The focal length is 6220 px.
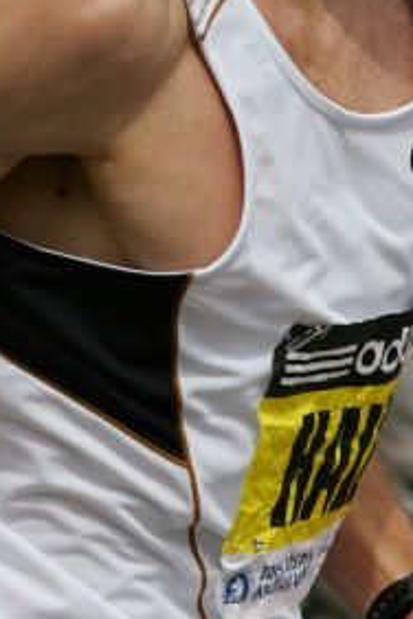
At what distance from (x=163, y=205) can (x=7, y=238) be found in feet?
0.53

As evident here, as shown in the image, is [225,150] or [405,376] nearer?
[225,150]

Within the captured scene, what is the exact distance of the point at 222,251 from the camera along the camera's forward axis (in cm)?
532

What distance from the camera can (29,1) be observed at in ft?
16.7

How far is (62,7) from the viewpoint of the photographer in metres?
5.08

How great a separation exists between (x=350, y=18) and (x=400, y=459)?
3.31 meters

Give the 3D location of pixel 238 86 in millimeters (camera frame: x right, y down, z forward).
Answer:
(27, -191, 5318)

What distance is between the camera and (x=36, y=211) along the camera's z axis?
17.6ft

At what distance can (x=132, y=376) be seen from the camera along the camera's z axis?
210 inches

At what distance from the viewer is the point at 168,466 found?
17.7 feet

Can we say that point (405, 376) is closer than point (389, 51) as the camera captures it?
No

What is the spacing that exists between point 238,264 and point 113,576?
30cm

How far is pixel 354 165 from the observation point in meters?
5.51

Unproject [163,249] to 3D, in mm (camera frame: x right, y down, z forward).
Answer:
(-36, -51, 5293)

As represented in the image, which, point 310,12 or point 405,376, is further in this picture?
point 405,376

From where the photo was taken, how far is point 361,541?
6.21m

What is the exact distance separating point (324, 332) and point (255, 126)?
0.24 meters

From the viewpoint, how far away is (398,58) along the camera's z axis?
5838 mm

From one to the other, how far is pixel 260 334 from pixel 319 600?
11.6 feet

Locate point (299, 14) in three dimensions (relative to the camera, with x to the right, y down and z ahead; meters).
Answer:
(0.08, -0.27, 5.63)

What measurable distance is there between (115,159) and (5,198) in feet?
0.49
